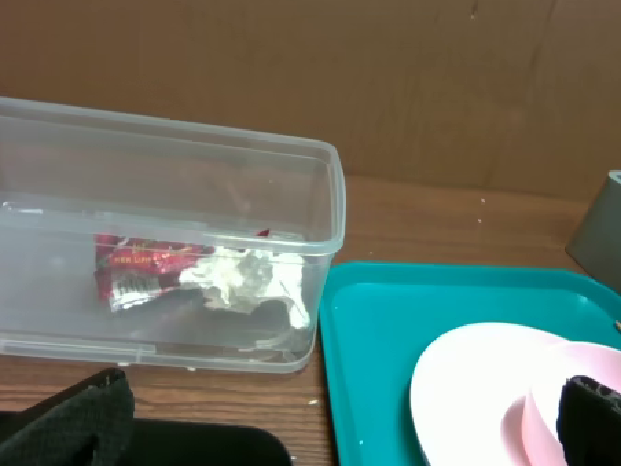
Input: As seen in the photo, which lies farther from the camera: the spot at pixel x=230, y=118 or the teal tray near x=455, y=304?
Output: The spot at pixel x=230, y=118.
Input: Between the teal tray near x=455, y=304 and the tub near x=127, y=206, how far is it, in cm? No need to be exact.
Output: 32 cm.
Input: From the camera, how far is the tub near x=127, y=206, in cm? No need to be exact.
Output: 45 cm.
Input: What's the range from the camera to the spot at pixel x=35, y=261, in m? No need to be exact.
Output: 0.27 m.
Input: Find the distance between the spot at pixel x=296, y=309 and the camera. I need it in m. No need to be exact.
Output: 0.29 m.
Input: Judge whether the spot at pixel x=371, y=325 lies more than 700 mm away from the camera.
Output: No.
